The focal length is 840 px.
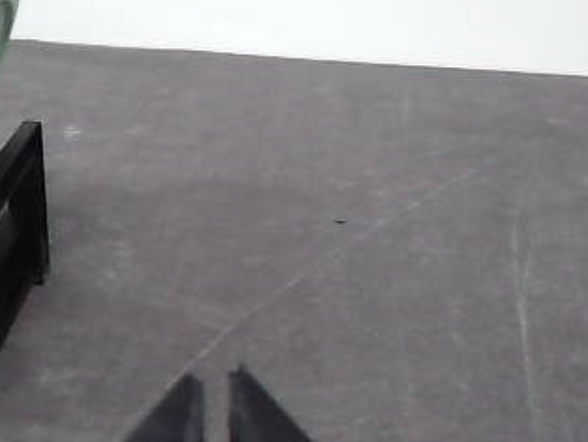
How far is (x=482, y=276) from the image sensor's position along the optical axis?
1.416 feet

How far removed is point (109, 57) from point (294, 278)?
13.48 inches

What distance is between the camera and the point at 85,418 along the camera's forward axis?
0.313 meters

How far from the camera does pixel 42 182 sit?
372 millimetres

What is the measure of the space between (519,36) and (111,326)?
1.580 feet

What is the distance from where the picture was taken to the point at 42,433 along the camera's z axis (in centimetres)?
30.4

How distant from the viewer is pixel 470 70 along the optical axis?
0.724m

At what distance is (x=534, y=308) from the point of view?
0.410m

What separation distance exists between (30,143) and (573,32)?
1.683ft

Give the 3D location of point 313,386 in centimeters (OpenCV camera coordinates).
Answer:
(0.8, 6.6, 34.3)

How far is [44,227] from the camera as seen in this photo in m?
0.384

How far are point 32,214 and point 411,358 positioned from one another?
0.176m

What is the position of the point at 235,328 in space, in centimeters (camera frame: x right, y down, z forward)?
(-2.6, 4.7, 37.2)

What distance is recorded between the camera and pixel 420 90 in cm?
66.8

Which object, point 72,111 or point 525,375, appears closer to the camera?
point 525,375

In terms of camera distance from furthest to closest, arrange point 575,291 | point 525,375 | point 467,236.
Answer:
point 467,236 → point 575,291 → point 525,375

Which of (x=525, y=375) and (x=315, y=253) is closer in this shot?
(x=525, y=375)

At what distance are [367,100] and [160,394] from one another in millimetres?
362

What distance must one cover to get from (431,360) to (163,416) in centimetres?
27.0

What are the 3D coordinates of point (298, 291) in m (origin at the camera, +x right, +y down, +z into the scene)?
(0.002, 0.033, 0.403)

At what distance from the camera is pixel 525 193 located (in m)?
0.518

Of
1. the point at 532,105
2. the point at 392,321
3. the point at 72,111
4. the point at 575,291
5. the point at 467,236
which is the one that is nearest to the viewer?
the point at 392,321

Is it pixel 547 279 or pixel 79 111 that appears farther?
pixel 79 111
